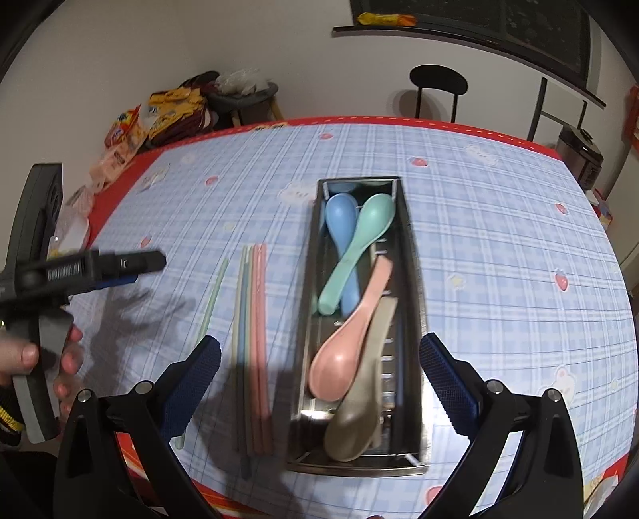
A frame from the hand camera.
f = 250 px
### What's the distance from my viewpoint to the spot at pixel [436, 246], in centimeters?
24.9 cm

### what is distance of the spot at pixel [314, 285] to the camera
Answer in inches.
8.1 in

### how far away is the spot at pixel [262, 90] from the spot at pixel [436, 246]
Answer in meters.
1.010 m

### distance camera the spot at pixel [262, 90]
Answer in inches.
33.0 in

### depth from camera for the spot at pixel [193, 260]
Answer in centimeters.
29.8 cm

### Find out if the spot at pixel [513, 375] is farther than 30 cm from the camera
no

